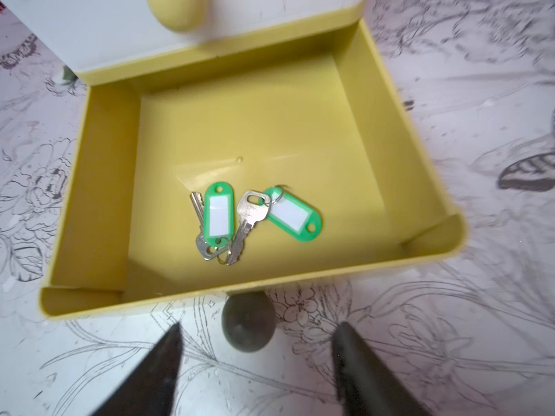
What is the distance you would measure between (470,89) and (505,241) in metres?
0.115

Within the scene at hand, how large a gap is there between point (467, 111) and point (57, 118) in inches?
15.41

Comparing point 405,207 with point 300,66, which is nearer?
point 405,207

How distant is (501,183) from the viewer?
0.538 ft

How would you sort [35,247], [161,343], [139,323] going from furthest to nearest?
[35,247] > [139,323] > [161,343]

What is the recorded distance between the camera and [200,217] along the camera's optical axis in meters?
0.172

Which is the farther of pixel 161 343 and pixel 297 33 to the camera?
pixel 297 33

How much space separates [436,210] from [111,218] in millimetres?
195

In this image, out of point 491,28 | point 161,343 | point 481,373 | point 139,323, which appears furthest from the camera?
point 491,28

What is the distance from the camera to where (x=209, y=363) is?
13.9cm

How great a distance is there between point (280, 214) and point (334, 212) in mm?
38

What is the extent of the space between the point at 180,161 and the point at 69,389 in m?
0.163

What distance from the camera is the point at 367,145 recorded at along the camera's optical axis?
0.173 metres

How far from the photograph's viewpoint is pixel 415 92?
20.0 centimetres

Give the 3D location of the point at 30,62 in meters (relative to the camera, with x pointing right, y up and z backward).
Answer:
(-0.339, 0.185, -0.290)

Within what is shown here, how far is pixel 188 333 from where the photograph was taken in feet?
0.481

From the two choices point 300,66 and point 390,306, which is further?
point 300,66

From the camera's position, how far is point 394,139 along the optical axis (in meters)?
0.134

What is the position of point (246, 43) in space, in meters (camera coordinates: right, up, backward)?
(-0.020, 0.095, -0.143)

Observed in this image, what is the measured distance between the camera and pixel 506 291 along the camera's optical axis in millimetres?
141

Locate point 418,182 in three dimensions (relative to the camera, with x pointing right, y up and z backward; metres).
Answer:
(0.068, 0.012, -0.119)

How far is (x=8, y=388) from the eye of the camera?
144 mm

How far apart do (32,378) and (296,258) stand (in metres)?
0.191
